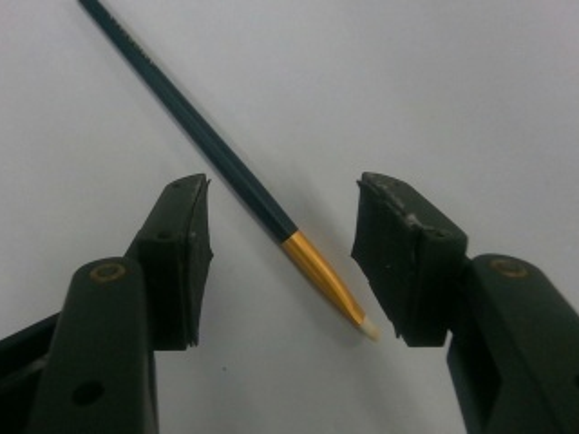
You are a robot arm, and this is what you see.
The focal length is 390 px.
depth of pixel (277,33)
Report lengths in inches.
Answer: Roughly 5.3 inches from the viewpoint.
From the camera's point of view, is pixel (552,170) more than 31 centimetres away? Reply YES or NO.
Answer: NO.
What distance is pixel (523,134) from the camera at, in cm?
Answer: I'd estimate 14.2 centimetres.
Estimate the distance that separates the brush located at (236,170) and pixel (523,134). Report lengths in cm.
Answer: Best guess: 10.0 centimetres.
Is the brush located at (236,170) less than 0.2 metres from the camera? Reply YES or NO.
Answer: YES.
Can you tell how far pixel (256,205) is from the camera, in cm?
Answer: 13.0 centimetres.
